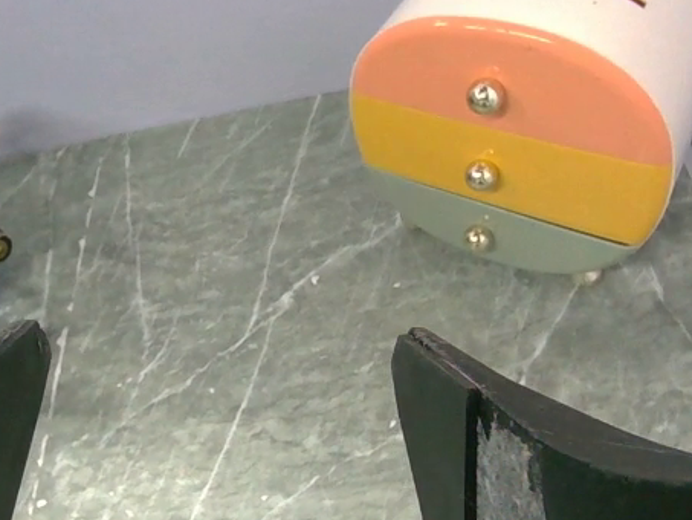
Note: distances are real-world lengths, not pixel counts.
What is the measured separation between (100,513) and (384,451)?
243 millimetres

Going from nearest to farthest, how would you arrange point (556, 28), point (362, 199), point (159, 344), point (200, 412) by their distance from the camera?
point (556, 28)
point (200, 412)
point (159, 344)
point (362, 199)

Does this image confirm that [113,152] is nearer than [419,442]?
No

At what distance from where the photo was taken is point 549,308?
1.910ft

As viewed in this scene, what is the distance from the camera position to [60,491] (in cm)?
54.8

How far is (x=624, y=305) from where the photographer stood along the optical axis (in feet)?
1.884

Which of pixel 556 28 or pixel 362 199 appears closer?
pixel 556 28

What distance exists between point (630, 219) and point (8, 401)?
43.8cm

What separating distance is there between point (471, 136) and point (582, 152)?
0.240 ft

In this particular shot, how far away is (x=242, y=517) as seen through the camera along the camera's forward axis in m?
0.517

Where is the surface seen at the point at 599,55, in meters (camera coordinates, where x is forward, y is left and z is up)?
(0.395, -0.140, 0.114)

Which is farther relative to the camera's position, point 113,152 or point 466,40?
point 113,152

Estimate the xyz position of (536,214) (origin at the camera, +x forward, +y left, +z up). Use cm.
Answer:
(51.2, -13.7, 3.3)

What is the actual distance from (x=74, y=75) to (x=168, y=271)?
27.2 cm

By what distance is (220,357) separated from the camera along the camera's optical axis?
1.970 ft

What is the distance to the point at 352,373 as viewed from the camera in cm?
57.3

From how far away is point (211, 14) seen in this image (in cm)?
68.5

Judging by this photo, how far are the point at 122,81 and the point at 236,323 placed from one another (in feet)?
1.098

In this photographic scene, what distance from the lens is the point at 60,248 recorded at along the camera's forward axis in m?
0.707

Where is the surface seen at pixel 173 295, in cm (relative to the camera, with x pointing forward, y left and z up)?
(64.7, 17.4, -3.6)

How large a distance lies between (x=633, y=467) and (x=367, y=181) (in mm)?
624

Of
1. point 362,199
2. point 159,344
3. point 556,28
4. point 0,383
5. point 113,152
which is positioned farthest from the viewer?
point 113,152

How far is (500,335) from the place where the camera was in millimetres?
574
